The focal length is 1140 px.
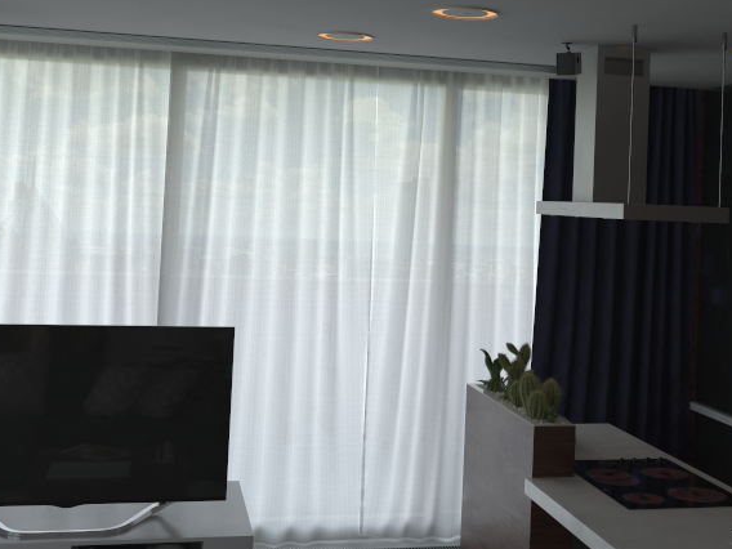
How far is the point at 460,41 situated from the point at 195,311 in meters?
2.06

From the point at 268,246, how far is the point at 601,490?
2.42 meters

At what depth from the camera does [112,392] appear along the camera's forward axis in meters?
4.72

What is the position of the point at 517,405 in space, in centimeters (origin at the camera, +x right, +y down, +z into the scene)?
(66, 56, 500)

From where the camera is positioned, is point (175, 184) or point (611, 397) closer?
point (175, 184)

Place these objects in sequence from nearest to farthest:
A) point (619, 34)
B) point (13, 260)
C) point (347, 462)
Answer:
point (619, 34)
point (13, 260)
point (347, 462)

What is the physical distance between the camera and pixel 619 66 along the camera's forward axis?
5096 mm

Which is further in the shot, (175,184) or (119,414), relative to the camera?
(175,184)

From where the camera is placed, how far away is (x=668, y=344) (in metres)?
6.54

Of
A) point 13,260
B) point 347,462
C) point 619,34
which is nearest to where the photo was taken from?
point 619,34

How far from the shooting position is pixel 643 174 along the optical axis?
489 centimetres

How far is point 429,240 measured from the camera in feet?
20.6

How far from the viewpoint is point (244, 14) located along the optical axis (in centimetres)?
452

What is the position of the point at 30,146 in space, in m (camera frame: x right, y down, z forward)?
(-1.68, -0.65, 5.85)

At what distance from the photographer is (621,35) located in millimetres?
4534

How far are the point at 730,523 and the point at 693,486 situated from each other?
19.9 inches

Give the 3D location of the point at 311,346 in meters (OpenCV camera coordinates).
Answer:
(-0.29, 0.37, 6.17)

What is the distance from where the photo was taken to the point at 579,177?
198 inches

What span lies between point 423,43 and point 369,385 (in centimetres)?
203

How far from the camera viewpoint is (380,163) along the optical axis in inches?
243

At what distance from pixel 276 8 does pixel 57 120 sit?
79.4 inches

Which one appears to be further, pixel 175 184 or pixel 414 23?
pixel 175 184

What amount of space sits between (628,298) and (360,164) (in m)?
1.70
